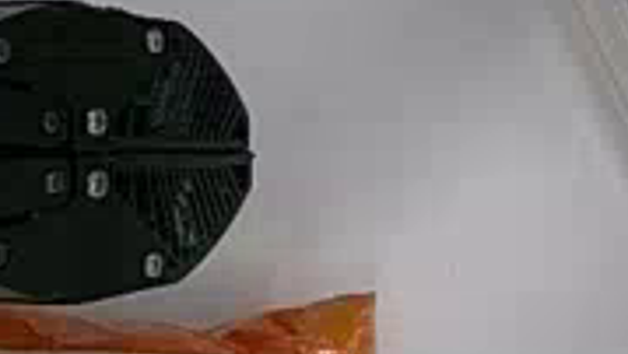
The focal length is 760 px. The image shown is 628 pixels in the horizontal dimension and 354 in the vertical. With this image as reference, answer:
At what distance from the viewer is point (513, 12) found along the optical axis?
1.326 feet

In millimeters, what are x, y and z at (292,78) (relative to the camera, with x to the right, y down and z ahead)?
(-8, -42, 332)

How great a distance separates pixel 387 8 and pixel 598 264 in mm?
217

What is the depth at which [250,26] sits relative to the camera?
1.055ft

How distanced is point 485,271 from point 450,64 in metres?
0.11

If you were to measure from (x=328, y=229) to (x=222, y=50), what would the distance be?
0.292 ft

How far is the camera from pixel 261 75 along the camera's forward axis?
1.065 ft

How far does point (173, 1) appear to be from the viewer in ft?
1.00

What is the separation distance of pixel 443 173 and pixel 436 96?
39mm

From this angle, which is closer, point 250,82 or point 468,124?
point 250,82

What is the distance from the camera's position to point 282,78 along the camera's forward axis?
1.083 ft

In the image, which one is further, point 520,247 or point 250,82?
point 520,247

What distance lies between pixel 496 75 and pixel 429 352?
0.487 ft

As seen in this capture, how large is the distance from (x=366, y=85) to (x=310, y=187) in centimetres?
5.5

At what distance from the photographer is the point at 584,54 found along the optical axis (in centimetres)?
43.3

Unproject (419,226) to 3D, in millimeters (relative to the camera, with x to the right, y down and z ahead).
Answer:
(52, 24, 372)

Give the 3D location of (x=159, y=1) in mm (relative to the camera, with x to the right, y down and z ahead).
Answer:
(-56, -66, 302)

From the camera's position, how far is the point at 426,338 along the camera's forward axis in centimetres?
37.7

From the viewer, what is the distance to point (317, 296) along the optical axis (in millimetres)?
342

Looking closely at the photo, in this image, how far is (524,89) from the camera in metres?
0.41

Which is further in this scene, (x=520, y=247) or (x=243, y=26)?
(x=520, y=247)
